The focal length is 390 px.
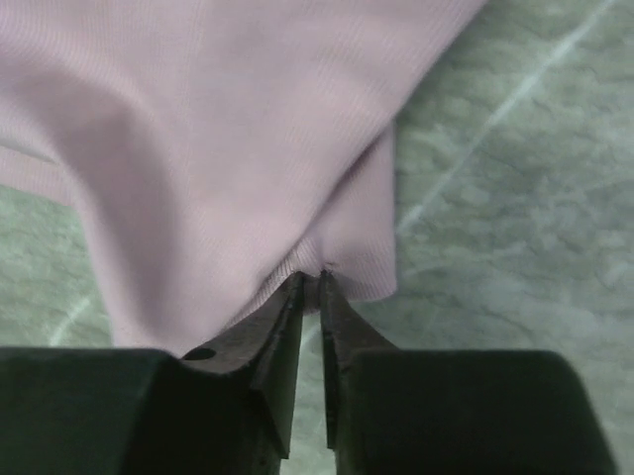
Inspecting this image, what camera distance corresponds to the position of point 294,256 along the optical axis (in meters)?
0.147

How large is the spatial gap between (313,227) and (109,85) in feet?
0.283

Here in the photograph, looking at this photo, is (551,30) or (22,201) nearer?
(551,30)

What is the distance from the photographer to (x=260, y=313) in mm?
103

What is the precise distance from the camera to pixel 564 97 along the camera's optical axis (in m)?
0.125

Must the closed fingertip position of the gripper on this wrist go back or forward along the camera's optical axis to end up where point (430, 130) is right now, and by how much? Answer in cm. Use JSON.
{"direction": "back", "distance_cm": 1.8}

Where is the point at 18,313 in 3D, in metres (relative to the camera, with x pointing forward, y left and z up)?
(0.168, 0.134, -0.034)

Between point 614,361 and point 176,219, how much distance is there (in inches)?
7.10

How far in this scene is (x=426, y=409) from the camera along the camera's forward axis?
0.101 ft

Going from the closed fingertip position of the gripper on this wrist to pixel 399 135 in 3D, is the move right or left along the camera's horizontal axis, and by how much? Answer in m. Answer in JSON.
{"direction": "right", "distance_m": 0.031}

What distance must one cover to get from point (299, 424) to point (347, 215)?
10.1cm

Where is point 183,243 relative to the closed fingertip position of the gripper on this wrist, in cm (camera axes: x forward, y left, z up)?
(0.1, 4.9, 1.5)

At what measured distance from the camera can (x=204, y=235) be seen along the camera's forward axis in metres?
0.148

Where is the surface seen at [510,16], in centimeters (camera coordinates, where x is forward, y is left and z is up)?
(11.9, -5.7, 6.8)

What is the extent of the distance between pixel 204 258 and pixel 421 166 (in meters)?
0.088

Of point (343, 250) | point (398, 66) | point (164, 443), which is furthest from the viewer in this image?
point (343, 250)

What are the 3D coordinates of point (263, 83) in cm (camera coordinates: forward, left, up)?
(12.5, 2.0, 4.9)

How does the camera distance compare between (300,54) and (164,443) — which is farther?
(300,54)

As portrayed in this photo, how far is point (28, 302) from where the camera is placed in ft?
0.544

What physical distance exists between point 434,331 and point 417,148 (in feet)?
0.236

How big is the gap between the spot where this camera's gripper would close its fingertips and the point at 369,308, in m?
0.025

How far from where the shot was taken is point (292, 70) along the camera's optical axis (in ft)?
0.400

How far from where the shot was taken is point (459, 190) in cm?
13.7

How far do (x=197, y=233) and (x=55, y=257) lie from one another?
0.063 metres

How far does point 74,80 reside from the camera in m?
0.133

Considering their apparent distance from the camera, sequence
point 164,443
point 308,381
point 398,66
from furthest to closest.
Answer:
point 308,381
point 398,66
point 164,443
